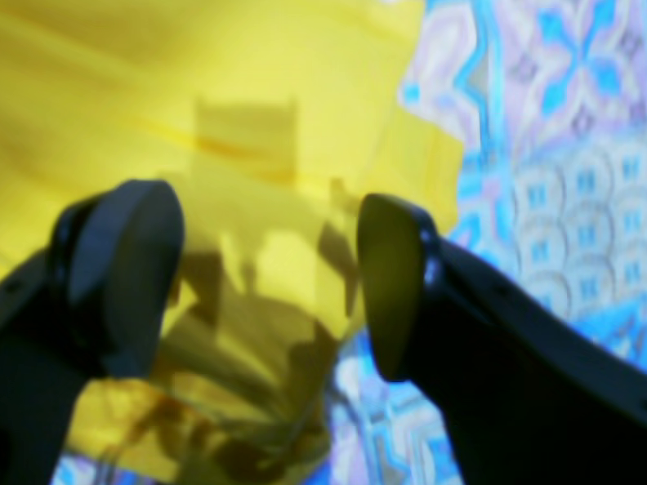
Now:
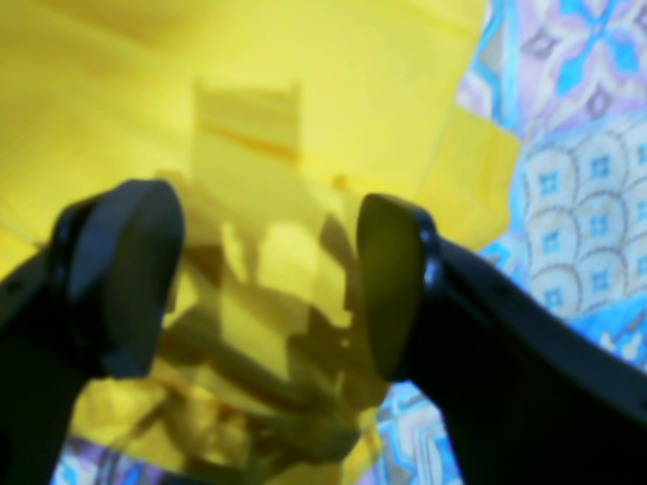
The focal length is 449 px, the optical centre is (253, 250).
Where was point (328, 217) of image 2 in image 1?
[326, 225]
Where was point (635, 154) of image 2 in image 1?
[620, 169]
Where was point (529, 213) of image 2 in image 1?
[519, 224]
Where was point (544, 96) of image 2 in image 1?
[529, 117]
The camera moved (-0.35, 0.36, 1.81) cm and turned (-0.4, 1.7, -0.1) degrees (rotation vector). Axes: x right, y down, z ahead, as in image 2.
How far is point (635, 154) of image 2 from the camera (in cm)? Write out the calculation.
In image 1: (620, 169)
Lens distortion: small
With the camera's turn undone = (620, 169) rotated by (0.4, -1.7, 0.1) degrees = (599, 168)
Shift in x = 599 - 635 = -36 px
Pixels from centre = 599 - 253 = 346 px
Depth = (focal length · move right - pixels from centre · move ahead) / shift = (449 · (-0.35) - 346 · 1.81) / (-36) = (-157.15 - 626.26) / (-36) = -783.41 / (-36) = 21.8 cm
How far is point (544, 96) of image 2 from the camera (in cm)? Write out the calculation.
In image 1: (529, 117)
Lens distortion: small
With the camera's turn undone = (529, 117) rotated by (0.4, -1.7, 0.1) degrees = (512, 116)
Shift in x = 512 - 544 = -32 px
Pixels from centre = 512 - 253 = 259 px
Depth = (focal length · move right - pixels from centre · move ahead) / shift = (449 · (-0.35) - 259 · 1.81) / (-32) = (-157.15 - 468.79) / (-32) = -625.94 / (-32) = 19.6 cm
